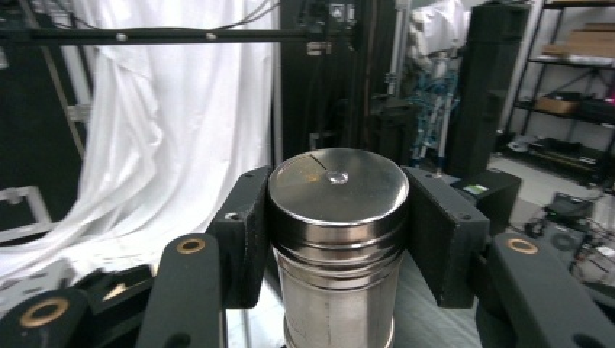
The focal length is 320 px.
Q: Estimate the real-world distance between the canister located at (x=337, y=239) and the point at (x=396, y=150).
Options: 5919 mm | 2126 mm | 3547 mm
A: 2126 mm
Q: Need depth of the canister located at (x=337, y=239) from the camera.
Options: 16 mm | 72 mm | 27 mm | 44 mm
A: 72 mm
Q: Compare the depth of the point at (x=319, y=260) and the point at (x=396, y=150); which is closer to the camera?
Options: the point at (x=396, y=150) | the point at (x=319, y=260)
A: the point at (x=319, y=260)
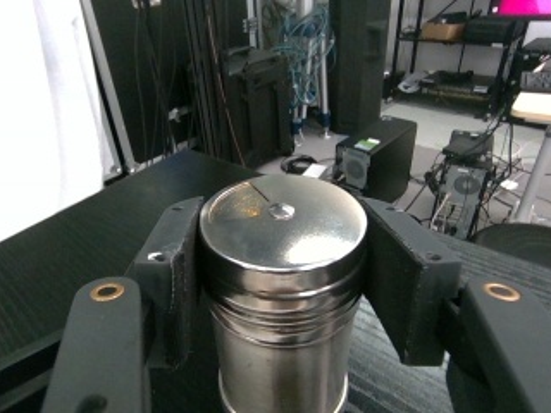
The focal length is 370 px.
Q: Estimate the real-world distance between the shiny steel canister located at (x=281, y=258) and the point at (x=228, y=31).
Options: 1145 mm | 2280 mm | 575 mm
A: 2280 mm
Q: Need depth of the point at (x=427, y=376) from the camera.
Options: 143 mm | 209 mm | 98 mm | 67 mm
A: 143 mm
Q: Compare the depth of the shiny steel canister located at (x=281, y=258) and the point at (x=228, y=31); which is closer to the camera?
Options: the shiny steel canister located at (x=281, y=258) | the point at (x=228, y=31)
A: the shiny steel canister located at (x=281, y=258)
